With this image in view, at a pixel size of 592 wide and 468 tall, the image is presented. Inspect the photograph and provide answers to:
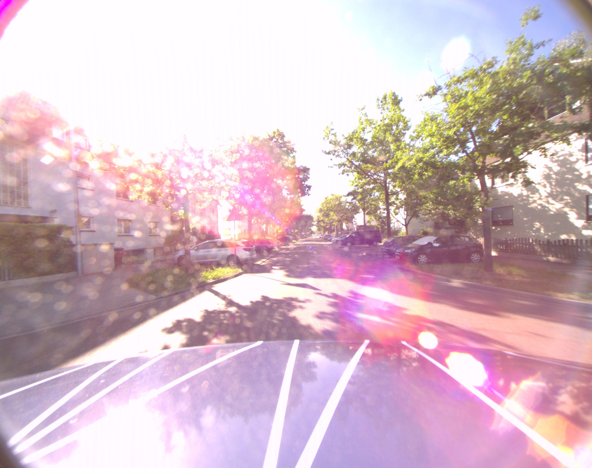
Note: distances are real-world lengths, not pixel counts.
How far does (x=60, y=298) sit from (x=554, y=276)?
51.4ft

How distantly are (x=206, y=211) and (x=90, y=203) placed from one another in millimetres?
16294

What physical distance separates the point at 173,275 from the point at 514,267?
568 inches

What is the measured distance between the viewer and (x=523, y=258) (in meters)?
10.4

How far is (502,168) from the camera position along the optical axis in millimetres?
6625

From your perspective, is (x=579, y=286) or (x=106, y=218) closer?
(x=579, y=286)

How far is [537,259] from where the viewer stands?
386 inches

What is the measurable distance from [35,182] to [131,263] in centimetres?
606

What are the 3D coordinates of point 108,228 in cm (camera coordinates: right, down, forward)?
(-1359, -57, 1500)

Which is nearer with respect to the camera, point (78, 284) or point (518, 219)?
point (78, 284)

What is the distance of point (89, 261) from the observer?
8886 millimetres

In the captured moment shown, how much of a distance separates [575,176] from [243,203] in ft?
74.8

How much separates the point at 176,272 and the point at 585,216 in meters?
19.8

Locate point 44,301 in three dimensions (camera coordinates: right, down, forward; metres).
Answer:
(-7.04, 1.82, 5.80)

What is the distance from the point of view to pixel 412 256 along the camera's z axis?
33.5ft

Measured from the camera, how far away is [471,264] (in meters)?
9.43

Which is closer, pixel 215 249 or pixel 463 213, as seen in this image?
pixel 215 249

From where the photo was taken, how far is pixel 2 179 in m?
10.0

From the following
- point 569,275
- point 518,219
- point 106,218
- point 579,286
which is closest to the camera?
point 579,286

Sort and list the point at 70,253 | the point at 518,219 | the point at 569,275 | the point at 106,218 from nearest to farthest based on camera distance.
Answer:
the point at 569,275 < the point at 70,253 < the point at 518,219 < the point at 106,218

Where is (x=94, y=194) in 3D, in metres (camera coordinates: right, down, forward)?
(-13.69, -2.83, 14.06)

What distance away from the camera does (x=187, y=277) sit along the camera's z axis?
25.7 feet

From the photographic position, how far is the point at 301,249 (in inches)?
932
